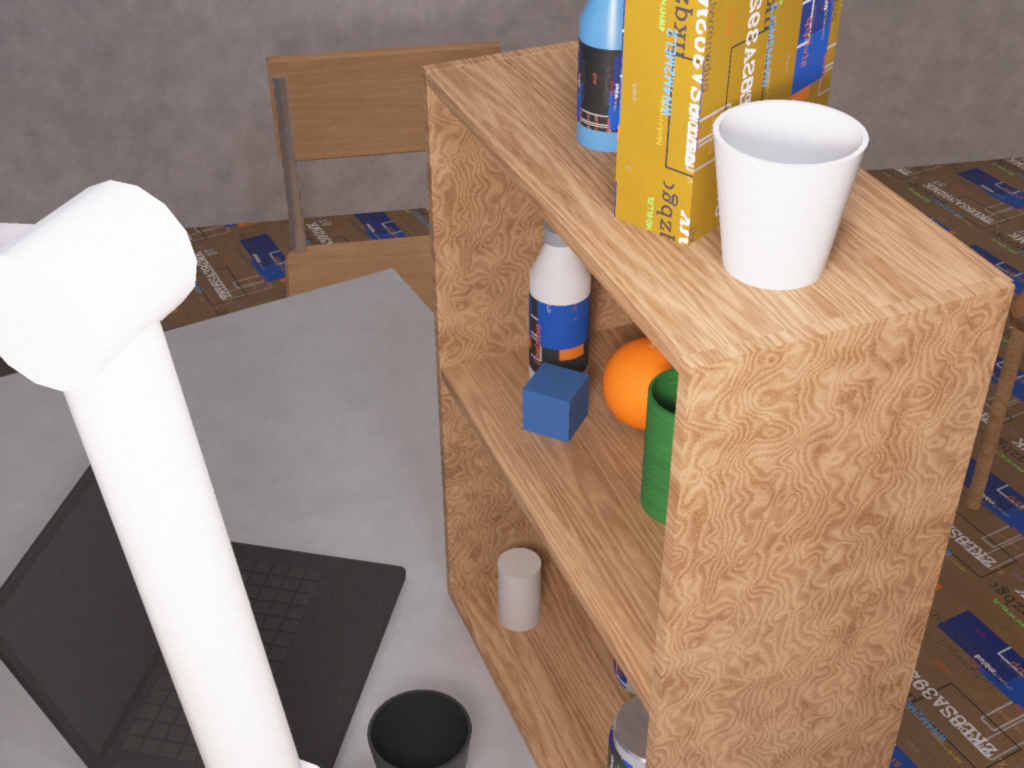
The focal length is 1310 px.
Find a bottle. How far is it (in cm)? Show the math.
Location: (558, 307)
Opposite edges: (529, 300), (589, 300)
Span in the image = 589 - 529 = 60 px
Physical span: about 5.2 cm
Depth = focal length * physical span / span in the image = 1310 * 5.2 / 60 = 113.5 cm
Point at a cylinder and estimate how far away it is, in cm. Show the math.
Location: (519, 589)
Opposite edges: (519, 548), (519, 631)
Span in the image = 631 - 548 = 83 px
Physical span: about 8.7 cm
Depth = focal length * physical span / span in the image = 1310 * 8.7 / 83 = 137.3 cm
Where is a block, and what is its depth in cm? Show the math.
Location: (555, 402)
Opposite edges: (546, 435), (563, 368)
Span in the image = sqrt((563 - 546)^2 + (435 - 368)^2) = 69 px
Physical span: about 6.0 cm
Depth = focal length * physical span / span in the image = 1310 * 6.0 / 69 = 113.9 cm
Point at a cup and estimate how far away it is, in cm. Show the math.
Location: (780, 199)
Opposite edges: (741, 280), (801, 102)
Span in the image = sqrt((801 - 741)^2 + (280 - 102)^2) = 188 px
Physical span: about 11.3 cm
Depth = focal length * physical span / span in the image = 1310 * 11.3 / 188 = 78.7 cm
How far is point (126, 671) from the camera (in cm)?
126.2
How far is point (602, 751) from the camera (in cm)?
121.8
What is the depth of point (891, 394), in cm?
79.1
